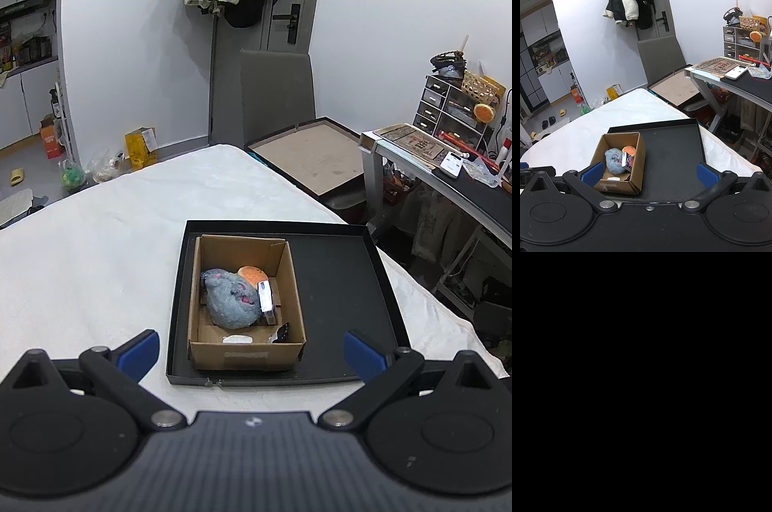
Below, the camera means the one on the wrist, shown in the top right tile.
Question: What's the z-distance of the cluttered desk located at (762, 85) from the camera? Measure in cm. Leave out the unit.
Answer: 34.6

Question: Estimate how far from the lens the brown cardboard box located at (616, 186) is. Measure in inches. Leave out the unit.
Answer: 14.7

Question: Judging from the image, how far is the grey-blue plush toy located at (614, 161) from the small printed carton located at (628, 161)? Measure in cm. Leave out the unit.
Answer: 5.4

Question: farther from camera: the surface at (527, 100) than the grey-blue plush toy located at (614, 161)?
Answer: Yes.

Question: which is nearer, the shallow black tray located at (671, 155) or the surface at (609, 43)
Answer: shallow black tray located at (671, 155)

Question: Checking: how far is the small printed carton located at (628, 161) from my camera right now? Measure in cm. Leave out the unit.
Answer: 43.4

